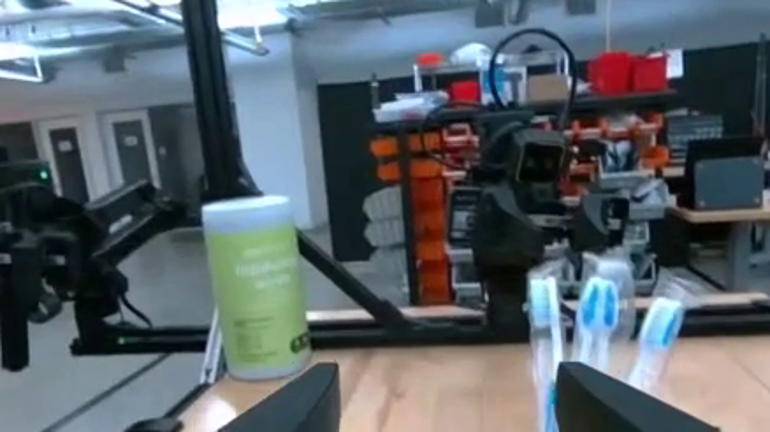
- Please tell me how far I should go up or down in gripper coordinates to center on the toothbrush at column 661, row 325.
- Down by 7.9 cm.
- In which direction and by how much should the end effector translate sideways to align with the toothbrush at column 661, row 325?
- Right by 14.2 cm.
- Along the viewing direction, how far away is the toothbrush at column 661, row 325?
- 32.1 cm.
